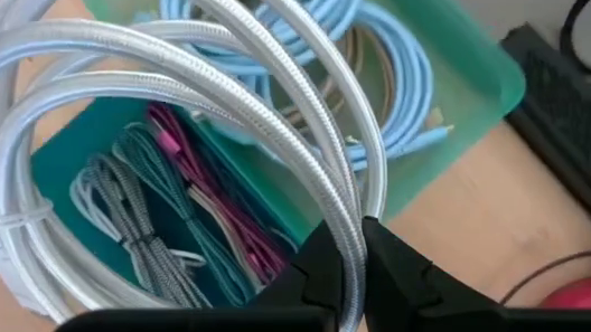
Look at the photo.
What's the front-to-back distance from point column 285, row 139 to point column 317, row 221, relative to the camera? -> about 210 mm
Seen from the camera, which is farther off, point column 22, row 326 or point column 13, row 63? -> point column 22, row 326
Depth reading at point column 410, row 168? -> about 268 mm
